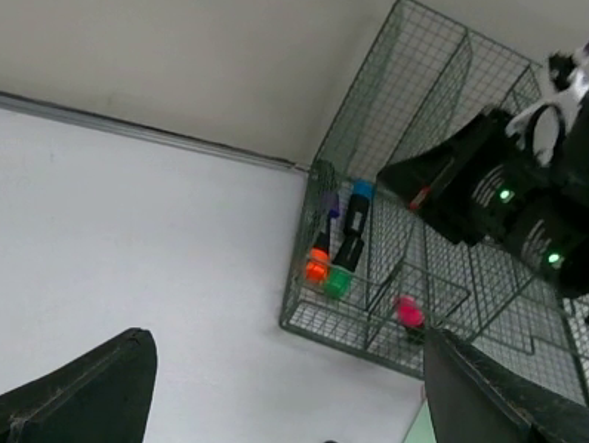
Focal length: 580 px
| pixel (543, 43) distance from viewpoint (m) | 0.75 |
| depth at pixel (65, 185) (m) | 0.60 |
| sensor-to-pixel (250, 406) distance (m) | 0.49 |
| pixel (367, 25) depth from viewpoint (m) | 0.70 |
